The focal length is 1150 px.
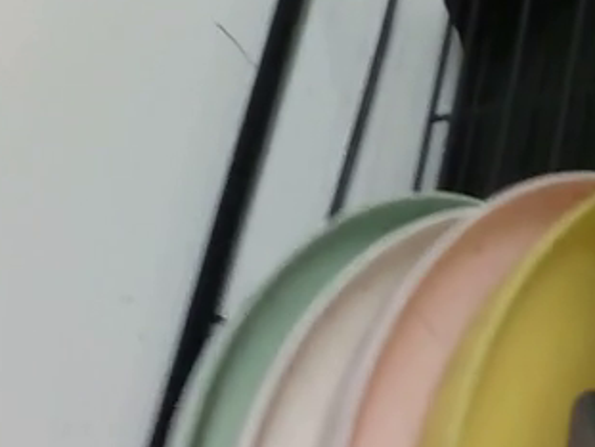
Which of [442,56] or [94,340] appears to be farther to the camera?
[442,56]

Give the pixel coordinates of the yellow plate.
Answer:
(527, 407)

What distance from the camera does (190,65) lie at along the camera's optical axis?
0.442m

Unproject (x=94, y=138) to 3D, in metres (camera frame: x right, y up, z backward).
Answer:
(-0.073, 0.031, -0.414)

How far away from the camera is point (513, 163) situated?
1.523 ft

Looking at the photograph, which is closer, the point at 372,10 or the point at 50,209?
the point at 50,209

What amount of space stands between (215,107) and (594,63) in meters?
0.150

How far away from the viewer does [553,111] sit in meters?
0.462

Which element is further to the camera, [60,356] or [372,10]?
[372,10]

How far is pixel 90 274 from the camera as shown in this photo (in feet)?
1.345

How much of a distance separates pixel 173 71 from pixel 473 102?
0.450 ft

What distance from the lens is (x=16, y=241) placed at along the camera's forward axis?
1.287 feet

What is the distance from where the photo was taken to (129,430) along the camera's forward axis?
41.8 centimetres

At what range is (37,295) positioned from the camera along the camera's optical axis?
396 mm

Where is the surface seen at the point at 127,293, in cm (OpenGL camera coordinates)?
(-6.2, -2.5, -41.9)

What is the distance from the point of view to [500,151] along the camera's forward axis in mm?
470

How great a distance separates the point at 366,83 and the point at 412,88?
28 millimetres
